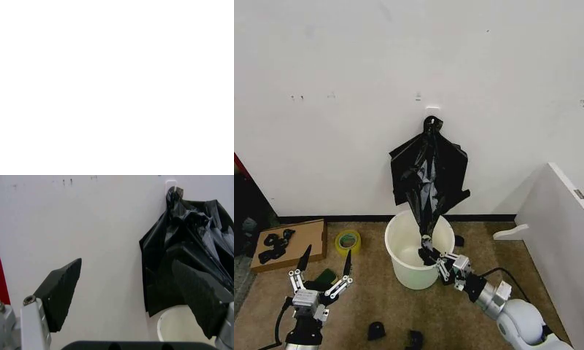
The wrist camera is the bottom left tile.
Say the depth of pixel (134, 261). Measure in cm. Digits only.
55.6
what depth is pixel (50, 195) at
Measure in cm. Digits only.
48.7
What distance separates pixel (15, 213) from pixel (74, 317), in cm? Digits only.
41.8
